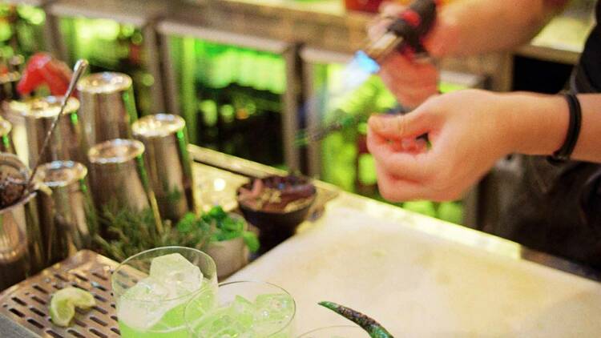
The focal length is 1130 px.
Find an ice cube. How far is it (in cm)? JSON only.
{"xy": [176, 274], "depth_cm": 97.6}
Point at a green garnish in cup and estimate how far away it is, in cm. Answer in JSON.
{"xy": [219, 227], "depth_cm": 115.8}
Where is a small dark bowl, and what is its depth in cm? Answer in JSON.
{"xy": [276, 219], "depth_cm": 119.0}
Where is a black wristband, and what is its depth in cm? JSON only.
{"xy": [570, 131], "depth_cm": 105.6}
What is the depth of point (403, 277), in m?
1.145
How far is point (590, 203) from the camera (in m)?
1.276
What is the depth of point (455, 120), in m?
1.015
